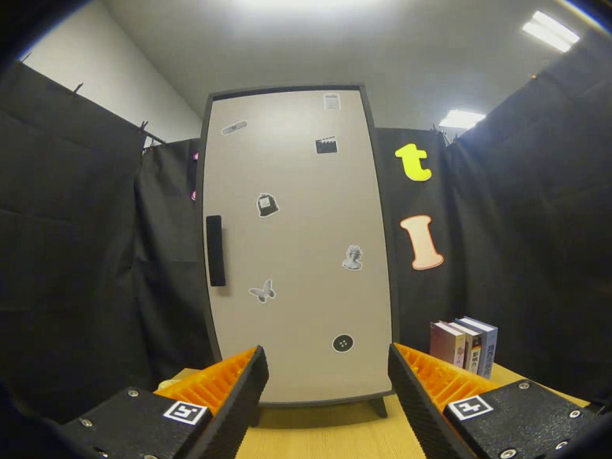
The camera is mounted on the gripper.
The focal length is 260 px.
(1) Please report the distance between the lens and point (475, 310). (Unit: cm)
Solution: 110.9 cm.
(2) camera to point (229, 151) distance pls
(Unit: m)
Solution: 0.505 m.
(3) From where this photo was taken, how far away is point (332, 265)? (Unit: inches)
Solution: 17.9 in.
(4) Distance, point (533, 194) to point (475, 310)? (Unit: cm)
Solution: 77.8 cm.
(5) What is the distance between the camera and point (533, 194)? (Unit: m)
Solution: 0.893 m.
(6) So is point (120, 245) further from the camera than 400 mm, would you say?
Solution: Yes.
